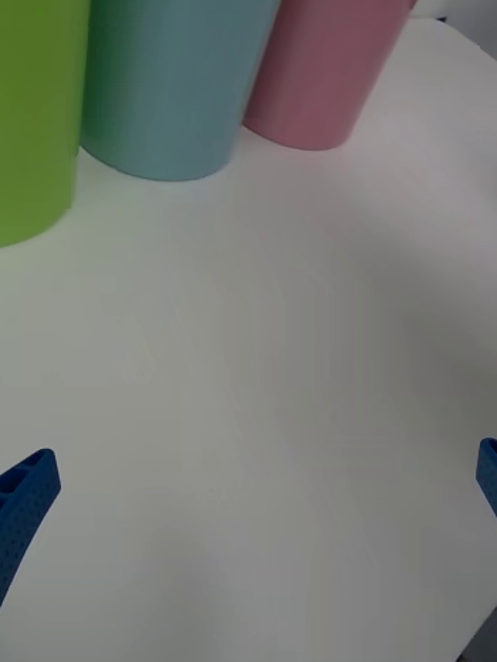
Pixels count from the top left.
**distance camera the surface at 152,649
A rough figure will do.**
About 27 cm

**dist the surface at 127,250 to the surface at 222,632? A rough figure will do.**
About 26 cm

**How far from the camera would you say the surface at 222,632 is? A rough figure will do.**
About 28 cm

